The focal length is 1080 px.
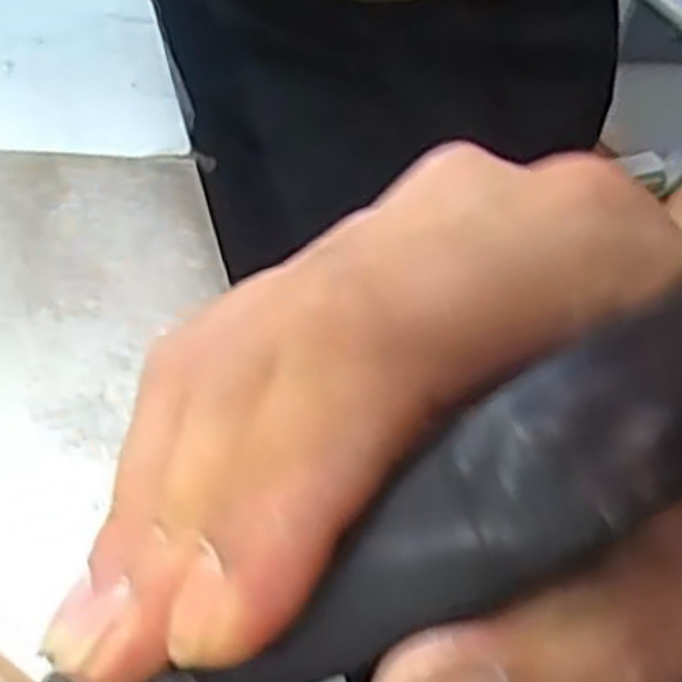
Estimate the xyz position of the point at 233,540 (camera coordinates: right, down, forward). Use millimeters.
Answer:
(-14, 26, 141)

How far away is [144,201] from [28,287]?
0.059m

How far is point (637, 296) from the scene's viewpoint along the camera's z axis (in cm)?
16.1

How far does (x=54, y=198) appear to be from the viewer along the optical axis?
34.6cm

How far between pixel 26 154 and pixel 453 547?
0.875 ft

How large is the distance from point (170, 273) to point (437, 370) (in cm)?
20.1

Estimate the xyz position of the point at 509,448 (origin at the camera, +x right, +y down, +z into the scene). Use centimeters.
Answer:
(2.1, 1.4, 14.0)

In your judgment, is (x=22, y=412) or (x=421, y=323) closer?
(x=421, y=323)

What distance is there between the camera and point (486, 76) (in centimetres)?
74.3

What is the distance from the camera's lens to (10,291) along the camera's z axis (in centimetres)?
31.2

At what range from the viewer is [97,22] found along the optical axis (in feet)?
1.422

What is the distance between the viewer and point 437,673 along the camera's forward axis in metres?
0.140

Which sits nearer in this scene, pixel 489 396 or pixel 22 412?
pixel 489 396

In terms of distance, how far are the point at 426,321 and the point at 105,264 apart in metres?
0.205

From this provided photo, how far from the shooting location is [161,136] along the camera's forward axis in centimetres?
38.6

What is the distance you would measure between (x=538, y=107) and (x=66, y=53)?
43.6 cm

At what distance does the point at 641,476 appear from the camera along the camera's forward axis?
0.453 ft

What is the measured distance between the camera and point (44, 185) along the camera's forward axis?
351mm

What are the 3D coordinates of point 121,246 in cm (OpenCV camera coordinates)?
(-6.9, -3.0, 33.5)

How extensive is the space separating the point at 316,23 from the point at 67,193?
0.482m
